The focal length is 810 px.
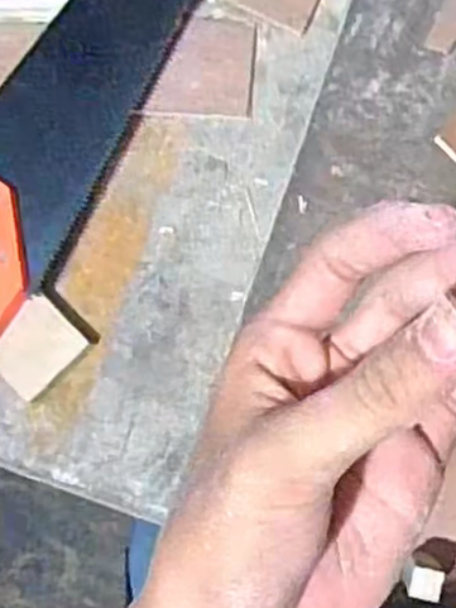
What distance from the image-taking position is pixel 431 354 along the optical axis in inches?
7.13

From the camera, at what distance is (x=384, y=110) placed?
542mm

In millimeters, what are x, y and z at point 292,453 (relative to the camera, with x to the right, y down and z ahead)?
(16, 37, 199)

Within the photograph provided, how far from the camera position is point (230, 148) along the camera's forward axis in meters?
0.610

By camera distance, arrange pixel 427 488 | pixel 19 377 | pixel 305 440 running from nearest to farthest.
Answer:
pixel 305 440 < pixel 427 488 < pixel 19 377

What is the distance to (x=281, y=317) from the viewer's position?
23.3 centimetres

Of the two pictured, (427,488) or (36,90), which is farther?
(36,90)

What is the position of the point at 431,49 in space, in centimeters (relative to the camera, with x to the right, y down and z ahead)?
(13.8, -17.0, 54.4)

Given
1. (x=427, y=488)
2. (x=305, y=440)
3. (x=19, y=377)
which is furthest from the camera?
(x=19, y=377)

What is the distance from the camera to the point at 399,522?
0.233 metres

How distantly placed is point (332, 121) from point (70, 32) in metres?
0.202

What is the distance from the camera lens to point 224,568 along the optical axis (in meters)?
0.208

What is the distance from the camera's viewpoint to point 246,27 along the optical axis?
0.613 meters

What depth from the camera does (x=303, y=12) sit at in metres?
0.613

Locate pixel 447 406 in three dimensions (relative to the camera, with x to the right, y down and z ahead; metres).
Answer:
(0.067, 0.031, 0.240)

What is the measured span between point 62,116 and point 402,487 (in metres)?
0.445

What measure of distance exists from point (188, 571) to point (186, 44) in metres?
0.472

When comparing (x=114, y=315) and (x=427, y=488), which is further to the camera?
(x=114, y=315)

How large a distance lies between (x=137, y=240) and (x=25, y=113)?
117 mm

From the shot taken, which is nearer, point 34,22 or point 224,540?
point 224,540

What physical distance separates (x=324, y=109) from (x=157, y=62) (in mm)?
136

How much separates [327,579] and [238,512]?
4.4 centimetres

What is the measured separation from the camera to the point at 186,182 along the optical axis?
61.1 centimetres
